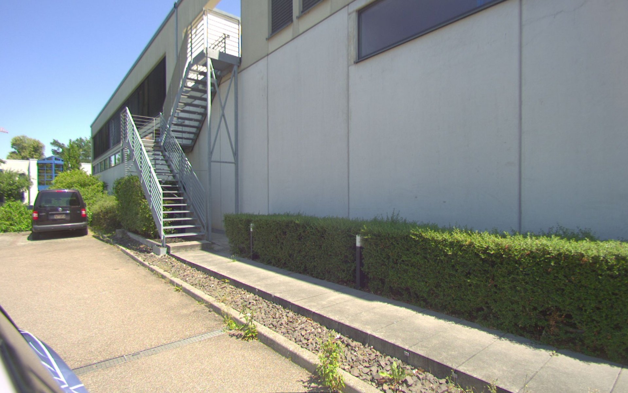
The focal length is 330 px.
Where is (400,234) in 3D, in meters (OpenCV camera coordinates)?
(1.09, 0.46, 3.93)

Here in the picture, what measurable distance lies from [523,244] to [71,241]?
555 inches

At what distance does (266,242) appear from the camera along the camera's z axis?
6.28 m

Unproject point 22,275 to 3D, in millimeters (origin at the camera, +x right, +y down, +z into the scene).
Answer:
(-6059, 1634, 6893)

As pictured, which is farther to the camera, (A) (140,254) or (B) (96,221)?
(B) (96,221)

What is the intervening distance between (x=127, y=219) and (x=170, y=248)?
4242 millimetres

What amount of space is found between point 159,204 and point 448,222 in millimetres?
6608

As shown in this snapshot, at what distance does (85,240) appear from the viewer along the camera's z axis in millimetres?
12234

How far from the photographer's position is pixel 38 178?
172ft

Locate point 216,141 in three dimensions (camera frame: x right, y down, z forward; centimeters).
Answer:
(-306, -171, 1077)

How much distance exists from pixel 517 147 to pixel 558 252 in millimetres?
1745

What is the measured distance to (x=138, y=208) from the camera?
374 inches

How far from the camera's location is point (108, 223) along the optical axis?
12.8 m

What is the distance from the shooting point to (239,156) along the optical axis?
9547mm

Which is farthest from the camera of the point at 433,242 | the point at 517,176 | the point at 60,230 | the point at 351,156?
the point at 60,230

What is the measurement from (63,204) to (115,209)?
66.1 inches

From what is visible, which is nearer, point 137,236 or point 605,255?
point 605,255

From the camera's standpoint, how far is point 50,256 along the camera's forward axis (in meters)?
9.07

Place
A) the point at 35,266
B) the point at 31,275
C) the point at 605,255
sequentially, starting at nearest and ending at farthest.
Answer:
the point at 605,255
the point at 31,275
the point at 35,266

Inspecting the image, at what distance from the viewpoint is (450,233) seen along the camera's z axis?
3.73 m

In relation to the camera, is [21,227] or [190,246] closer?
[190,246]

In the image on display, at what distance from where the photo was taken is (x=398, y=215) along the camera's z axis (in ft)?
17.5

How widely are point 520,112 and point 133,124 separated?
33.9ft
